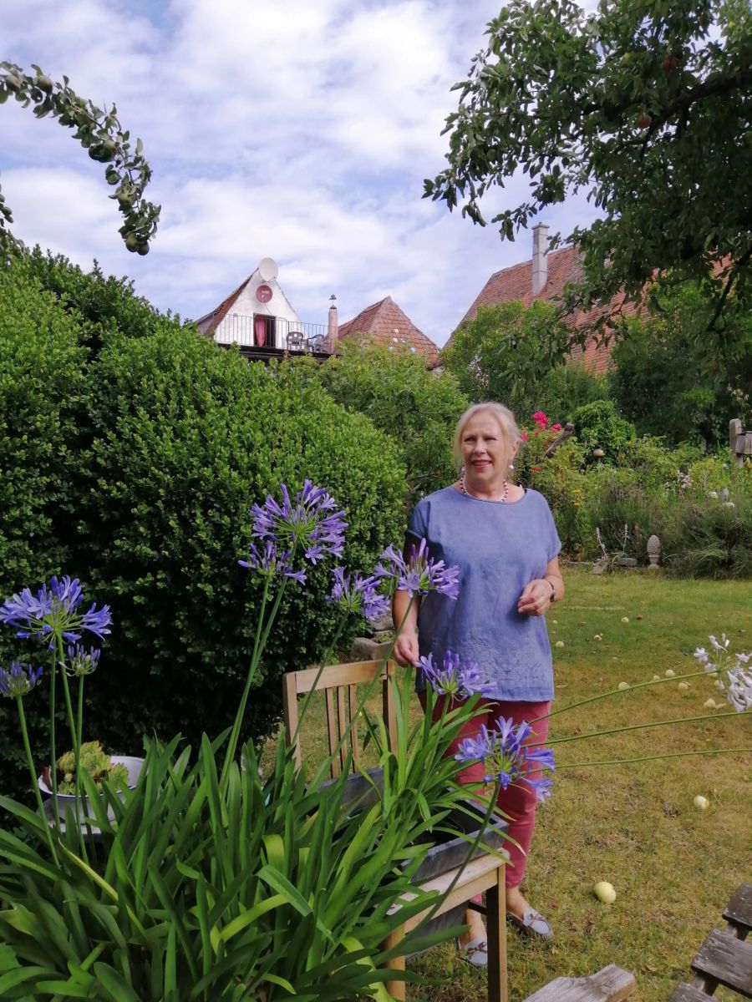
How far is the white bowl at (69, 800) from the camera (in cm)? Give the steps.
Endpoints: (37, 786), (142, 766)
Real size ≈ 34.6 cm
Apparent size = √((142 − 37)² + (786 − 766)²) = 107 px
Focal length ≈ 760 px
Distance from the camera = focal length × real size / apparent size = 760 × 34.6 / 107 = 245.8 cm
